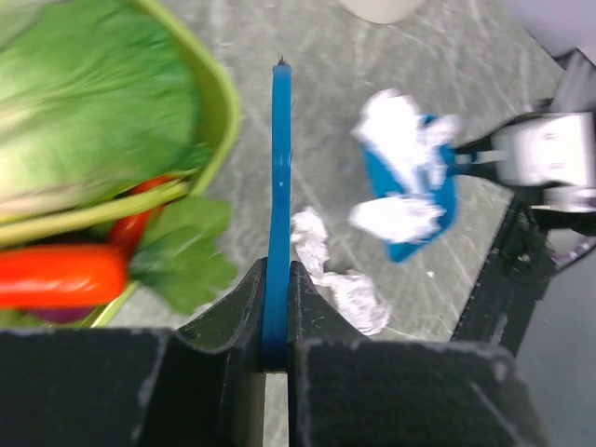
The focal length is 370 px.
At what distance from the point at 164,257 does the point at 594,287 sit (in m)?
0.671

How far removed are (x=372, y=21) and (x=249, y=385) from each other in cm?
51.2

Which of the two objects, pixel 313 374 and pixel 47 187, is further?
pixel 47 187

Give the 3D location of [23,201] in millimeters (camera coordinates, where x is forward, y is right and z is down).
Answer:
(253, -191, -17)

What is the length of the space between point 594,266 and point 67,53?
753 millimetres

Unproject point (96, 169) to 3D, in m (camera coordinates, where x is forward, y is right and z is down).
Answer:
(0.232, -0.128, -0.036)

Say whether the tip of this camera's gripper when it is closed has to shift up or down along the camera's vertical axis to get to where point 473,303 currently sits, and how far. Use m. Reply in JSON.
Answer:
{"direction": "down", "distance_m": 0.091}

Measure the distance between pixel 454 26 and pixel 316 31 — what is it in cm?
22.3

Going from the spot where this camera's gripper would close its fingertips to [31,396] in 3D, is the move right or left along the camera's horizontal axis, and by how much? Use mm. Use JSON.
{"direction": "left", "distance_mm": 18}

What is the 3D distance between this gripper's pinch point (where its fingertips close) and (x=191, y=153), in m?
0.159

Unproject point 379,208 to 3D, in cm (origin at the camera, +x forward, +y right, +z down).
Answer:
(31.4, 7.1, -1.5)

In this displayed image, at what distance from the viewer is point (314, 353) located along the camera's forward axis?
0.034m

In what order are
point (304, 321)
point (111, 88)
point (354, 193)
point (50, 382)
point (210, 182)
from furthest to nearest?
point (354, 193) > point (210, 182) > point (111, 88) > point (304, 321) > point (50, 382)

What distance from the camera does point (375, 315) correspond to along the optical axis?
453mm

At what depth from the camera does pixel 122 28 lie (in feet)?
0.747

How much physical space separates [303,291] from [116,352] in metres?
0.072

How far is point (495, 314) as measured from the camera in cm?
52.0

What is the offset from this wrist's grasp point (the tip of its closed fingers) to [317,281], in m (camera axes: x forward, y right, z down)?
(0.261, 0.029, 0.045)

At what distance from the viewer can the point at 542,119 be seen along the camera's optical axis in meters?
0.253

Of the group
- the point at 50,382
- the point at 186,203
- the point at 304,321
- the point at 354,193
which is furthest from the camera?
the point at 354,193

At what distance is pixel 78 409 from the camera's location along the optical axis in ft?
0.103

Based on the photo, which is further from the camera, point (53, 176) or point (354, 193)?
point (354, 193)

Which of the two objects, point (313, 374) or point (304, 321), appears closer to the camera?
point (313, 374)

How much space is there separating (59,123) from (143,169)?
53mm

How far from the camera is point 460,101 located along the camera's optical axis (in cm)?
51.9

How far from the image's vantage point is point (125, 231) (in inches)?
13.04

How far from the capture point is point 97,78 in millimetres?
219
